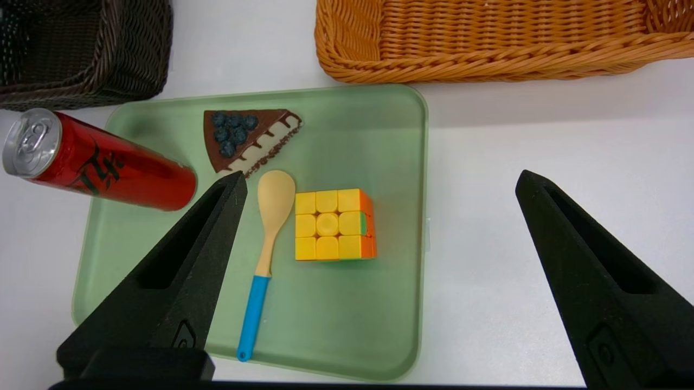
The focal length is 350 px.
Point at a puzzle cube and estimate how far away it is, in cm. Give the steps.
Location: (333, 218)
Edges: (332, 190), (336, 260)
Size in pixels = √((336 − 332)² + (260 − 190)²) = 70 px
True size ≈ 5.5 cm
Distance from the camera = focal length × true size ÷ size in pixels = 350 × 5.5 ÷ 70 = 27.5 cm
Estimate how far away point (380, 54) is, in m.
0.35
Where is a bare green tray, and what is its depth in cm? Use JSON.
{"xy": [340, 321], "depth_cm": 31.8}
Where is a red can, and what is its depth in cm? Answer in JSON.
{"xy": [61, 153], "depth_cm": 25.0}
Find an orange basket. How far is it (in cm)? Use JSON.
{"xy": [389, 41], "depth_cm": 34.6}
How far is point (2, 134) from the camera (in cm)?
48.3
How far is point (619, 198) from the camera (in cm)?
28.1
